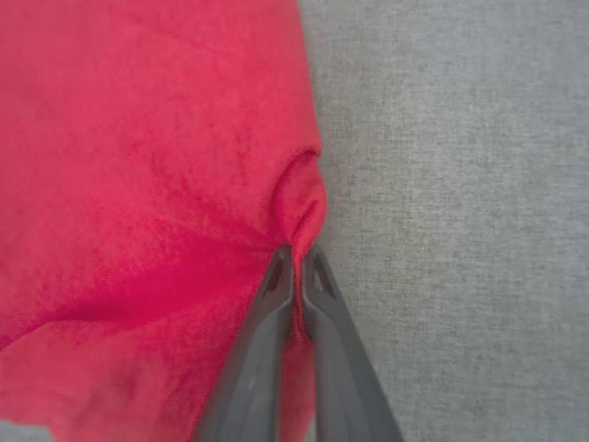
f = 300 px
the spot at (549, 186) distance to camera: 4.0 inches.
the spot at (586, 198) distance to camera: 3.9 inches.
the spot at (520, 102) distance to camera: 4.2 inches.
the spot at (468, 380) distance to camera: 3.7 inches.
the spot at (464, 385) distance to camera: 3.7 inches.
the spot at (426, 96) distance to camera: 4.5 inches.
